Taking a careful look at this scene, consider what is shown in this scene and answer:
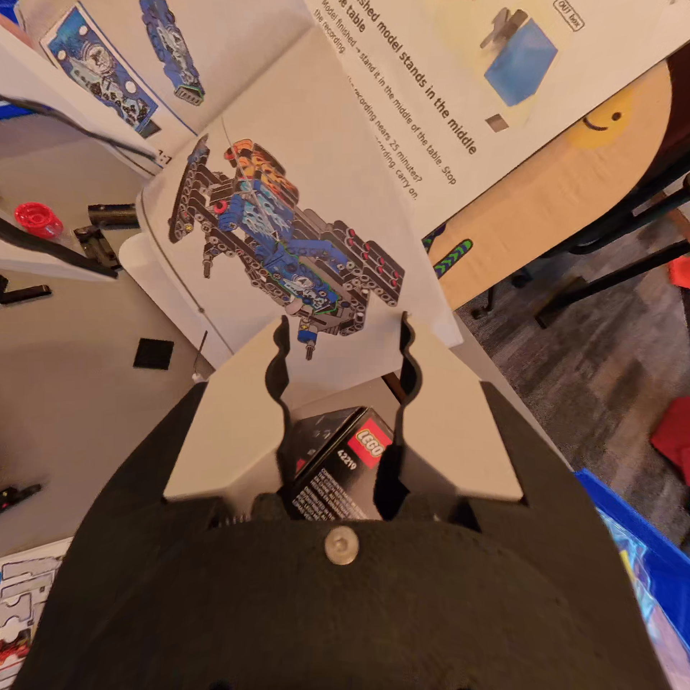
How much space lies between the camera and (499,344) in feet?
4.726

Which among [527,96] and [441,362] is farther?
[527,96]

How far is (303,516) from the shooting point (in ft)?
0.469

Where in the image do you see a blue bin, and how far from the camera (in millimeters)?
[653, 560], 350 millimeters

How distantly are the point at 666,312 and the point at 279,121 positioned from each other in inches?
115.67

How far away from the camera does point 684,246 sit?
1.206 metres

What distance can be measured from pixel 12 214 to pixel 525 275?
182.7 cm

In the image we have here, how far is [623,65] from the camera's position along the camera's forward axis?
0.117 meters

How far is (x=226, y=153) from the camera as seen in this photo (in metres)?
0.143

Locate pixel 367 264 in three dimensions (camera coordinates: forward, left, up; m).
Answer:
(0.147, -0.012, 0.041)

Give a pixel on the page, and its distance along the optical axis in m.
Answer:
(284, 231), 0.146 m

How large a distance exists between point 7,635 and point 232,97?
0.414 metres

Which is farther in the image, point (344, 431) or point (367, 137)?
point (344, 431)

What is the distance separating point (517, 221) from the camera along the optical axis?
13.8cm

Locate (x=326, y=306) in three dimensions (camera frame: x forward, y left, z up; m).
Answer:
(0.156, 0.010, 0.021)

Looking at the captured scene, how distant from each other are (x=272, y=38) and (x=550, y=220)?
164 millimetres

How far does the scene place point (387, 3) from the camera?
14.0cm

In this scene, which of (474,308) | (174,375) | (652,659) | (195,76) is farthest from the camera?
(474,308)

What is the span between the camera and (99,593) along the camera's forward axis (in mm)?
47
